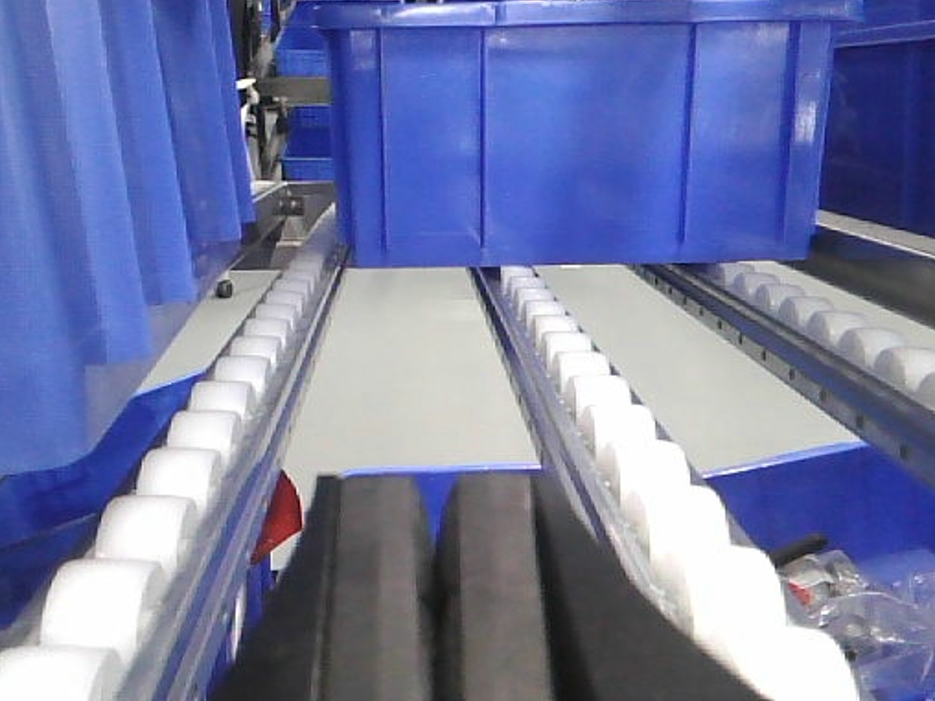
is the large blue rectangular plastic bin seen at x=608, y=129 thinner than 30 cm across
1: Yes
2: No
1: Yes
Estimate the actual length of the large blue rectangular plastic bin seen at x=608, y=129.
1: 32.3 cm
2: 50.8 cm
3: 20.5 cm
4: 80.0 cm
1: 32.3 cm
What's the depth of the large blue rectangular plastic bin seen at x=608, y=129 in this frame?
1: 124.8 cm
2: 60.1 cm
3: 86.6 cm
2: 60.1 cm
